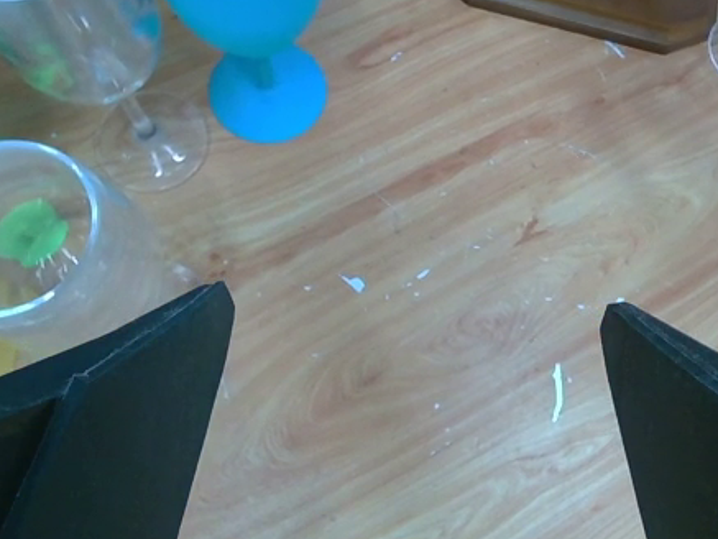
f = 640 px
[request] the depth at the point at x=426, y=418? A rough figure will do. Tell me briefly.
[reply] About 15 inches.
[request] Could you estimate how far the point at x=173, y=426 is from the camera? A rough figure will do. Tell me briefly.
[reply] Around 5 inches.
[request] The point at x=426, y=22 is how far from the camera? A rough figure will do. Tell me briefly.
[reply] 17 inches or so.
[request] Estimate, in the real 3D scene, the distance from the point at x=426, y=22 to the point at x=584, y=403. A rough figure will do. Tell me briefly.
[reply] Just about 11 inches.
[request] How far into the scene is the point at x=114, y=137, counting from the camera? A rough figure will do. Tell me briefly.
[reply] 16 inches or so.
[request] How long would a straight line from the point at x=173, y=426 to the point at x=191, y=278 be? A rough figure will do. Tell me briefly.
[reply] Around 11 inches, point to point.
